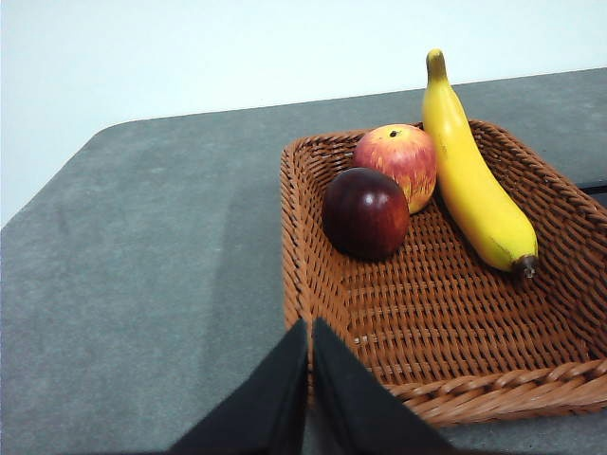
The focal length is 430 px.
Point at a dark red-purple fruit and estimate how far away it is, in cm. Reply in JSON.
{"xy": [365, 212], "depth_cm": 29.3}
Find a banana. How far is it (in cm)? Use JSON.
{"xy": [491, 222], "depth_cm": 28.8}
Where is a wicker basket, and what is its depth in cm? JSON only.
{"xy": [472, 343], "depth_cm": 25.1}
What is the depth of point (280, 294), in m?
0.309
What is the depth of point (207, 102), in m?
0.685
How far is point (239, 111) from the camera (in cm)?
69.3
